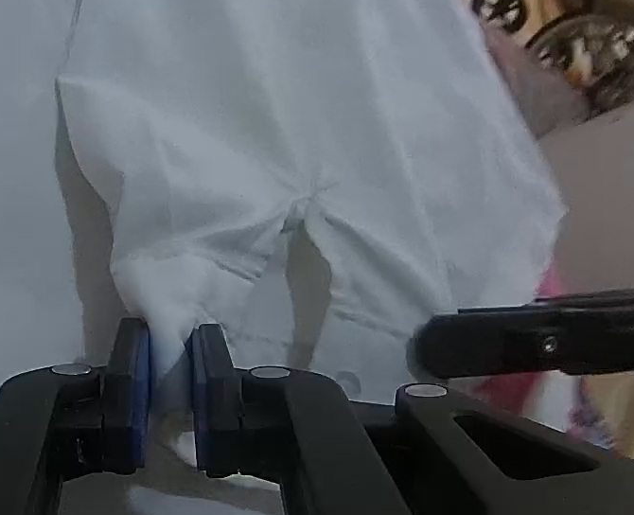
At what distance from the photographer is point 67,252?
158mm

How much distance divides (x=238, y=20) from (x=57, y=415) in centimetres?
16.3

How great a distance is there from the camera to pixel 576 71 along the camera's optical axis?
71.40 inches

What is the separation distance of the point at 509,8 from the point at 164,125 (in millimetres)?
1686

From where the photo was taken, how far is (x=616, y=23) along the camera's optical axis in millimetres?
1387

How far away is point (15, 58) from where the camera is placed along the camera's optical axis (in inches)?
6.22

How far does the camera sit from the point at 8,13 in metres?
0.159

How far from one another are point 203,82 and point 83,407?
12.9 cm

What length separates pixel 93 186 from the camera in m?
0.164

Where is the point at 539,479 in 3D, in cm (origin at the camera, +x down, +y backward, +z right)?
(2.6, -7.6, 2.6)

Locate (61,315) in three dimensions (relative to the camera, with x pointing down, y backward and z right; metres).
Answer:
(0.014, -0.153, -0.058)

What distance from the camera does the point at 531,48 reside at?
5.038 ft

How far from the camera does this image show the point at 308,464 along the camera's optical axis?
80 mm

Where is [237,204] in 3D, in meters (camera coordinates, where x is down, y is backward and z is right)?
(-0.015, -0.190, -0.022)

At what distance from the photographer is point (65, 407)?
97 mm
